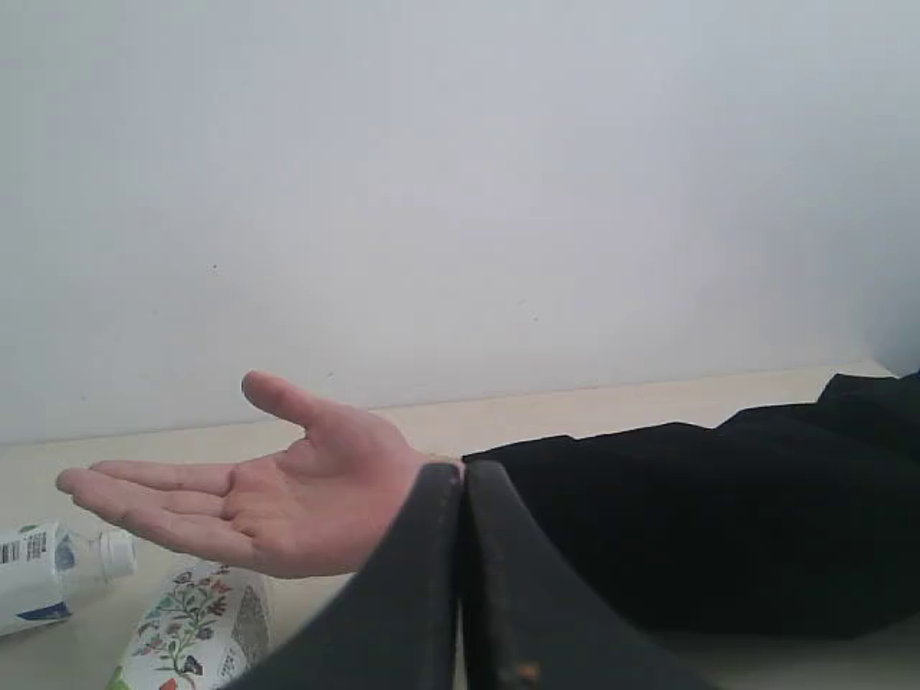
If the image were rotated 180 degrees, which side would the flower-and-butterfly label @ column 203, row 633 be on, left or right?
right

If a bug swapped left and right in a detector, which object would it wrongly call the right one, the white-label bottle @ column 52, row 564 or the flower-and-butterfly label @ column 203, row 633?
the white-label bottle

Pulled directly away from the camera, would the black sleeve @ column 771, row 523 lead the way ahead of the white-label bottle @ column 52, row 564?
no

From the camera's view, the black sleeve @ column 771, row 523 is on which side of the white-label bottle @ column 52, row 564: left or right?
right

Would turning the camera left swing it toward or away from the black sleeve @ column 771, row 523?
away from

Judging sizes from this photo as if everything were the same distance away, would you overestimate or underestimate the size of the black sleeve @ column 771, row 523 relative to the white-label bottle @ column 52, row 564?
overestimate

